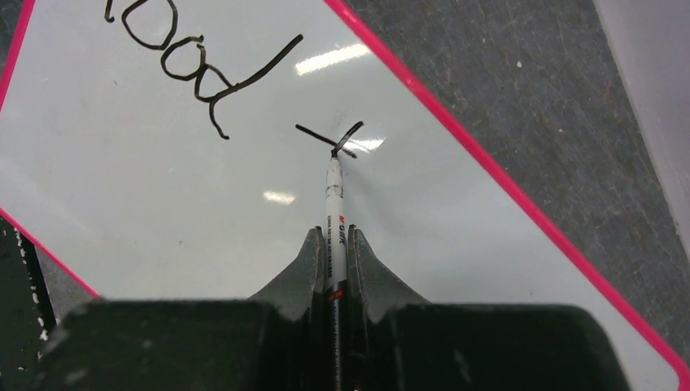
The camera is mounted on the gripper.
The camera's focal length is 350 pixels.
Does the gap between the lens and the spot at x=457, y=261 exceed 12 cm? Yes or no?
yes
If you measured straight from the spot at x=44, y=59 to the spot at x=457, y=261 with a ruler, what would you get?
around 27.5 cm
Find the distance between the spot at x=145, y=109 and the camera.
around 20.9 cm
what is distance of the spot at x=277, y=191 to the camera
around 20.6 cm
